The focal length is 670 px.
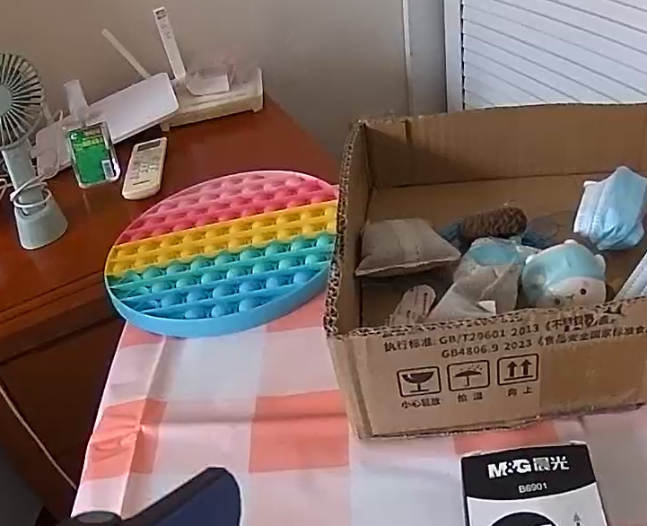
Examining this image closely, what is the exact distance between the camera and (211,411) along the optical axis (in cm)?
38.9

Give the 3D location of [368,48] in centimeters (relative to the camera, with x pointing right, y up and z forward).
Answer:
(6.5, 36.2, 108.8)

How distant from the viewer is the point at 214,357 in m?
0.428

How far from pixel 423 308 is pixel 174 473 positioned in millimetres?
175

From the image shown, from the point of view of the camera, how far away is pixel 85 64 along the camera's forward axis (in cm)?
92.0

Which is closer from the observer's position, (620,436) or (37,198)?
(620,436)

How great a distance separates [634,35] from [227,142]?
50.2cm

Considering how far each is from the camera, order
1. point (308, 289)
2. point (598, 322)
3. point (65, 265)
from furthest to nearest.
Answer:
point (65, 265), point (308, 289), point (598, 322)

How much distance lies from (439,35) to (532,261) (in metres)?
0.829

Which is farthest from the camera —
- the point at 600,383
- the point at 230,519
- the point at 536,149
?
the point at 536,149

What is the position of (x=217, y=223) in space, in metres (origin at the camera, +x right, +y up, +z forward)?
(-0.085, 0.031, 0.531)

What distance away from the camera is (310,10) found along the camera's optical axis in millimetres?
1017

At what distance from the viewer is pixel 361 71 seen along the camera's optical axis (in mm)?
1106

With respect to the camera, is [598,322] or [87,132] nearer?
[598,322]

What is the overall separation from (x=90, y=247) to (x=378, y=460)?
0.450m

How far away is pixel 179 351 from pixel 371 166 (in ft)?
0.683

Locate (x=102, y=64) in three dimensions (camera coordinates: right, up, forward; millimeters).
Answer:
(-336, 294, 931)

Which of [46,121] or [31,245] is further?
[46,121]

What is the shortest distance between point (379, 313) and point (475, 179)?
0.179 meters

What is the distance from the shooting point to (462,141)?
0.512 m

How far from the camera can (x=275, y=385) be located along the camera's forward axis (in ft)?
1.307

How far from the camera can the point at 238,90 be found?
891 millimetres

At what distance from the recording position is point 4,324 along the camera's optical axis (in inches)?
24.23
